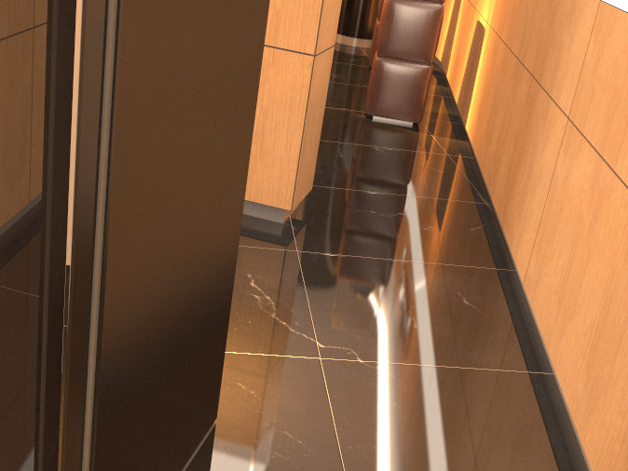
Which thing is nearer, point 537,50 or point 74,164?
point 74,164

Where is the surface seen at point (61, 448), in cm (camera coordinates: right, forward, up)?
(-24, 81, -21)

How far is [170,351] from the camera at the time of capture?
97 cm

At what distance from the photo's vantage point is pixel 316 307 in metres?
3.64

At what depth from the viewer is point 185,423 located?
110 cm

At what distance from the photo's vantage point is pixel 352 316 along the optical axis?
3608 millimetres

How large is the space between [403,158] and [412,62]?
1.10 metres

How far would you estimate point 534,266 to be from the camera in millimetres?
3782

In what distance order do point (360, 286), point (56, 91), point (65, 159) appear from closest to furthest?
point (56, 91)
point (65, 159)
point (360, 286)

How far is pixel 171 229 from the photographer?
88cm

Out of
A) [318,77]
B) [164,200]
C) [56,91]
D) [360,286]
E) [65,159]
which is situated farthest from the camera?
[318,77]

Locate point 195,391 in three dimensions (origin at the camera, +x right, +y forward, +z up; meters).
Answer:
(-0.16, 1.11, -0.21)

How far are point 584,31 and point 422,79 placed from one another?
310cm

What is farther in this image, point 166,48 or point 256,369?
point 256,369

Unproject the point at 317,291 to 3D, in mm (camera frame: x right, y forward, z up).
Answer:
(15, 3780, -257)

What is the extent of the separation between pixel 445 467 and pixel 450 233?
2148mm

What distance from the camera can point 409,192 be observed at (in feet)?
17.3

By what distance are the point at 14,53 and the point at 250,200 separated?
388cm

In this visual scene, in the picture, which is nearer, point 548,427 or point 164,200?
point 164,200

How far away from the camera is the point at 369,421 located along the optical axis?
2915 millimetres

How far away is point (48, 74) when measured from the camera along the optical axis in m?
0.60

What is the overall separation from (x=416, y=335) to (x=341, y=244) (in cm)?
92

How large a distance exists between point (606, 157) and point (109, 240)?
262cm
